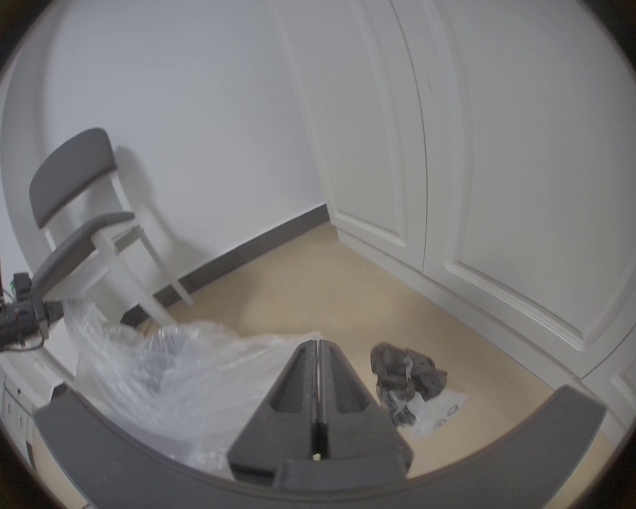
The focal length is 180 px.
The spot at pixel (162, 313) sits 29.0 cm from the camera.
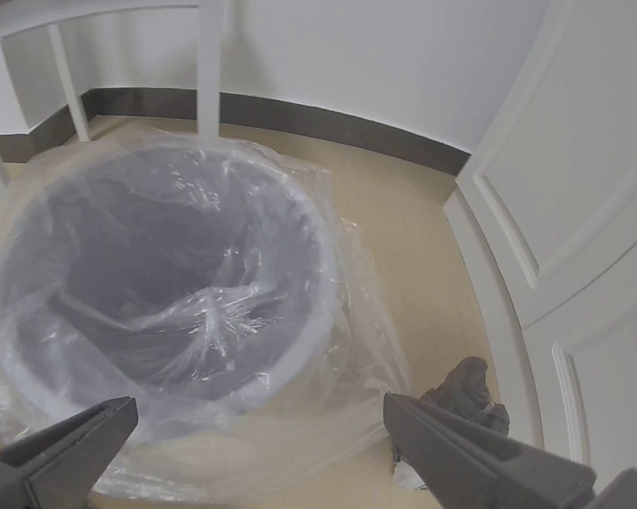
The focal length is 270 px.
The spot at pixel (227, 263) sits 24.6 cm from the camera.
